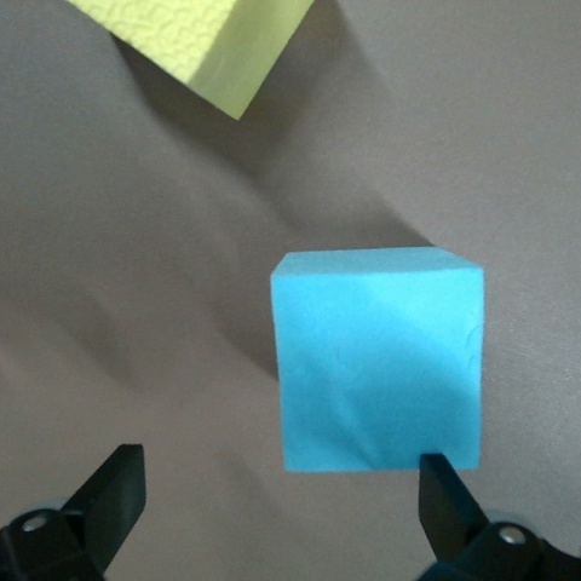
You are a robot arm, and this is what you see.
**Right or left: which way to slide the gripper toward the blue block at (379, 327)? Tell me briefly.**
Right, judging by the image.

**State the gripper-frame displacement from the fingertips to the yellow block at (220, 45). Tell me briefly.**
You'd move 1.3 centimetres left, 12.9 centimetres up and 3.5 centimetres back.

